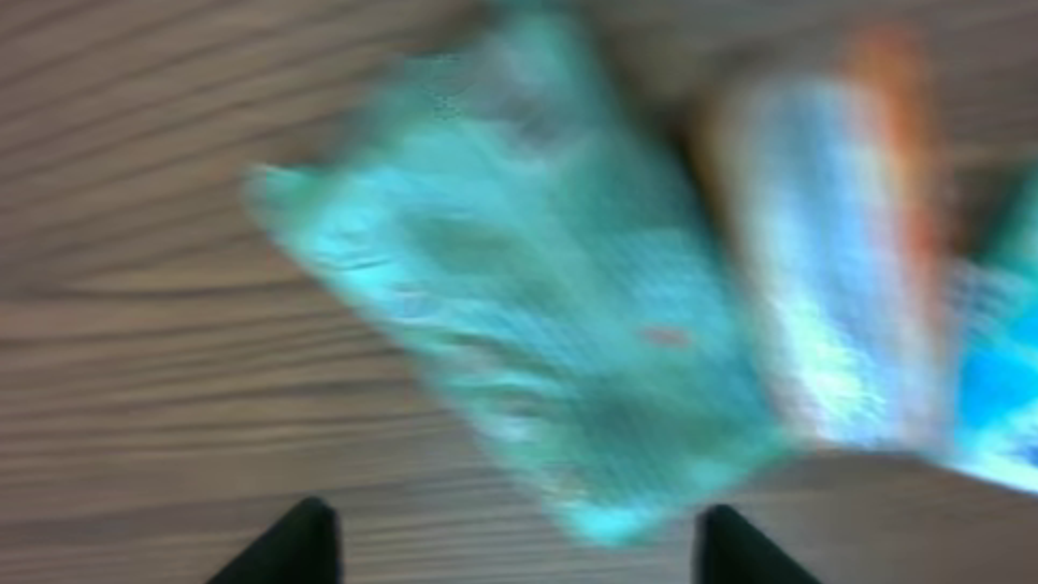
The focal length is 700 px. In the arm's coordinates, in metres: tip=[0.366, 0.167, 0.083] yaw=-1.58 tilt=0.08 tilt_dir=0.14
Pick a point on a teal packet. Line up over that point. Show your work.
Teal packet: pixel (495, 224)
Going straight down, the gripper lands at: (540, 347)
Gap right in the picture ≈ -0.009 m
Gap up in the picture ≈ 0.028 m
Picture right, in the arm's axes = (cos(yaw), sin(yaw)) = (cos(-1.58), sin(-1.58)) = (-0.009, -1.000)
Picture up, in the arm's axes = (-sin(yaw), cos(yaw)) = (1.000, -0.009)
Move = gap right * picture right + gap up * picture up = -0.009 * (-0.009, -1.000) + 0.028 * (1.000, -0.009) = (0.028, 0.009) m
Target = tip + move = (0.366, 0.167) + (0.028, 0.009) = (0.394, 0.176) m
Length of the move = sqrt(0.028^2 + 0.009^2) = 0.029 m
Already lined up (within 0.02 m)? 0.029 >= 0.02, so no
